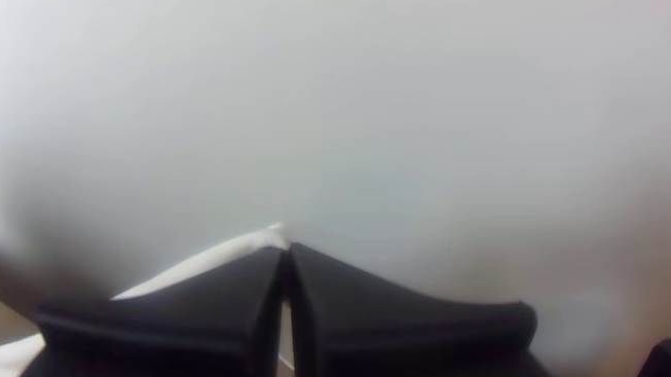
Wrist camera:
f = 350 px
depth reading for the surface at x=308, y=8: 202 mm
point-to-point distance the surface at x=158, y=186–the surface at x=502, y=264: 303 mm
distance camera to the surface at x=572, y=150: 231 mm
